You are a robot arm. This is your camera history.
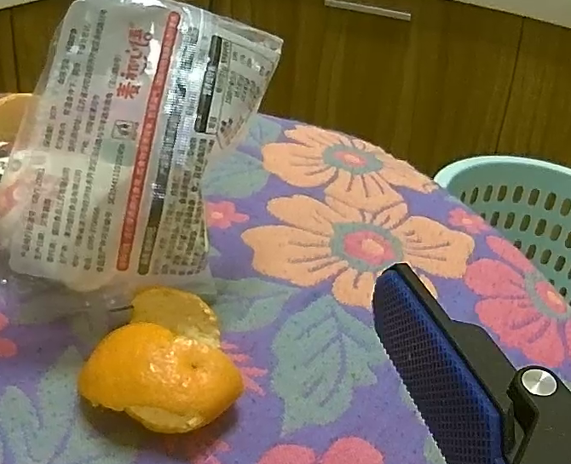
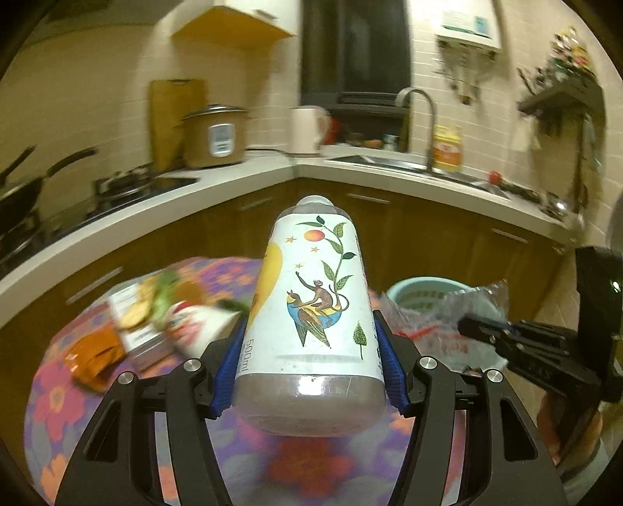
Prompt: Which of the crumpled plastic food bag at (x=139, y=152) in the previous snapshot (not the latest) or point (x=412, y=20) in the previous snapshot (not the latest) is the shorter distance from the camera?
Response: The crumpled plastic food bag at (x=139, y=152) in the previous snapshot (not the latest).

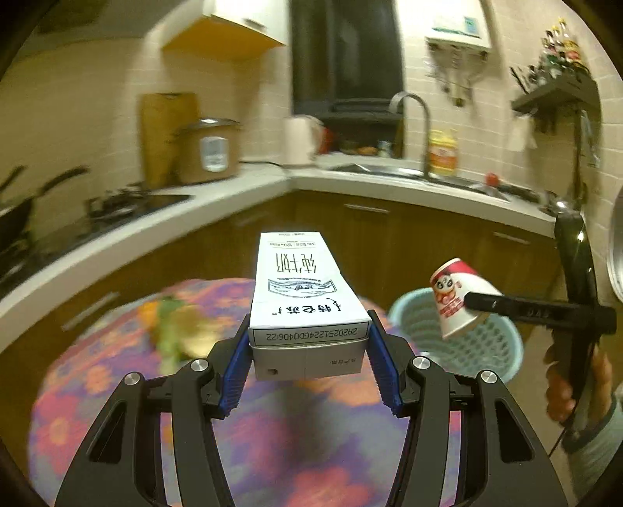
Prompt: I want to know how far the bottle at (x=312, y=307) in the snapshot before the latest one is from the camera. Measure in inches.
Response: 3.7 inches.

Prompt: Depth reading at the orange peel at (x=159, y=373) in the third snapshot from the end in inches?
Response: 6.7 inches.

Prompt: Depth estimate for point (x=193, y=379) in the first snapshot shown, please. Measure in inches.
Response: 6.7 inches.

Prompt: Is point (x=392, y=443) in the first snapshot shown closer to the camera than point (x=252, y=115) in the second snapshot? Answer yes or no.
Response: Yes.

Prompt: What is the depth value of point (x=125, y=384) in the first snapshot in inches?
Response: 6.6 inches.

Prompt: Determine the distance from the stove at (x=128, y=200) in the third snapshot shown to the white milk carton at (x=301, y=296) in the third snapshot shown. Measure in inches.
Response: 28.2 inches.

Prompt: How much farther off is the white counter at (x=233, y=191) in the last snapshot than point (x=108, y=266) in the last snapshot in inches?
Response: 11.4 inches.

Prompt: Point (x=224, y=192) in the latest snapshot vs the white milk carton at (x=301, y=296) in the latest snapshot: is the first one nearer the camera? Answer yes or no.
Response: No.

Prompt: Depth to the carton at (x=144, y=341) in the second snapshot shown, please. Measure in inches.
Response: 8.3 inches.

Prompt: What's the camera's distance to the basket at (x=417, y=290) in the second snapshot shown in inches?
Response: 19.1 inches.

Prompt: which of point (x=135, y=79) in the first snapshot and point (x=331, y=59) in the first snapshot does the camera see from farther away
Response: Point (x=331, y=59) in the first snapshot.

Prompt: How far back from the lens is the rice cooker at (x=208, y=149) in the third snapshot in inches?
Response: 28.2 inches.

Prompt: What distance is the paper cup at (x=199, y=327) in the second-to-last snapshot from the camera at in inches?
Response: 8.9 inches.

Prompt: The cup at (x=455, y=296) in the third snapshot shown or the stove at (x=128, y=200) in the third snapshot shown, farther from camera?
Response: The stove.

